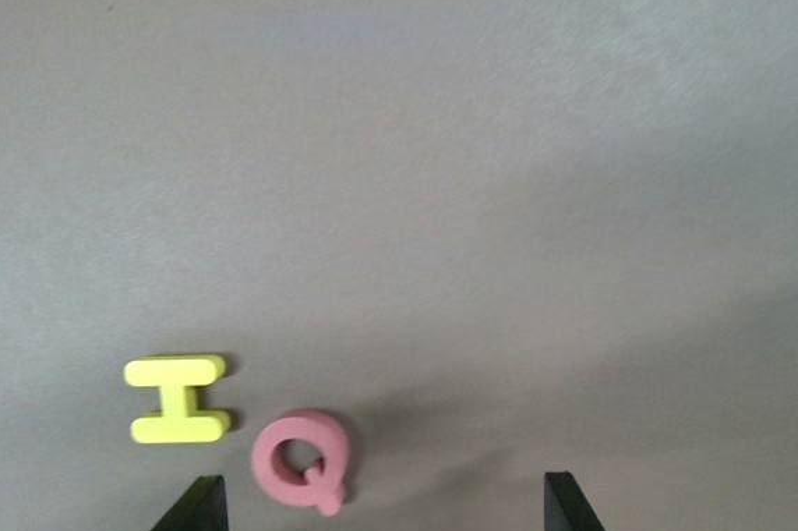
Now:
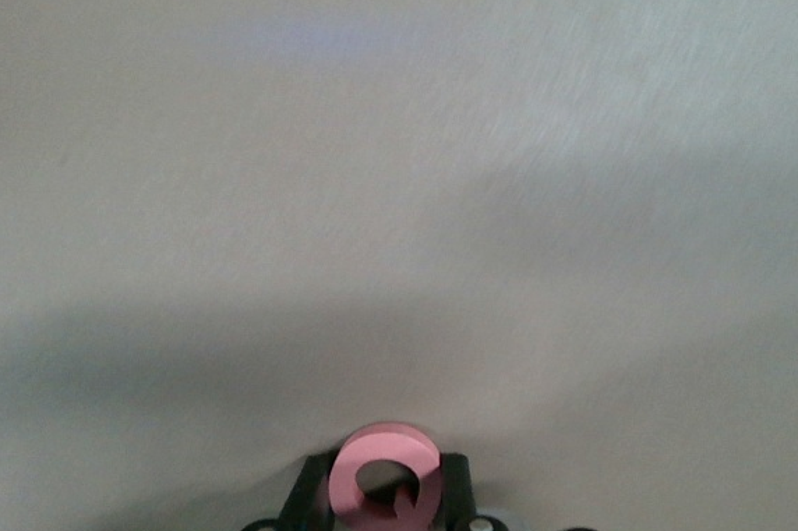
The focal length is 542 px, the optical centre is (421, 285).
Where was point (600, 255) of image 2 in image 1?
[574, 45]
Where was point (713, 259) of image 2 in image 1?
[674, 39]
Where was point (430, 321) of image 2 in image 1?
[433, 118]
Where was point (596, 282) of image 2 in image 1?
[573, 69]
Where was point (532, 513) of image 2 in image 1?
[538, 285]
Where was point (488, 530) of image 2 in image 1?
on the gripper
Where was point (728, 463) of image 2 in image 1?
[708, 223]
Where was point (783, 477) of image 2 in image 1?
[758, 232]
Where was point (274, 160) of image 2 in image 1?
out of view
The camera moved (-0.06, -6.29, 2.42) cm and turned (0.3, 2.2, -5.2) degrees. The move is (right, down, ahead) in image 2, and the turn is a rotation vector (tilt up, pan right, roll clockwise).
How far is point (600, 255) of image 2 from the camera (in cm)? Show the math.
Match in image 1: (574, 45)
Lens distortion: small
With the camera's turn undone = (574, 45) rotated by (-0.3, -2.2, 5.2) degrees = (572, 65)
Parallax in y = 65 - 255 = -190 px
Pixels from centre = 65 - 285 = -220 px
Depth = (focal length * move down - pixels from centre * move ahead) / parallax = (542 * (-6.29) - (-220) * 2.42) / (-190) = (-3409.18 - (-532.4)) / (-190) = -2876.78 / (-190) = 15.1 cm
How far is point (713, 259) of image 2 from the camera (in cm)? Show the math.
Match in image 1: (674, 39)
Lens distortion: small
With the camera's turn undone = (674, 39) rotated by (-0.3, -2.2, 5.2) degrees = (669, 69)
Parallax in y = 69 - 259 = -190 px
Pixels from centre = 69 - 285 = -216 px
Depth = (focal length * move down - pixels from centre * move ahead) / parallax = (542 * (-6.29) - (-216) * 2.42) / (-190) = (-3409.18 - (-522.72)) / (-190) = -2886.46 / (-190) = 15.2 cm
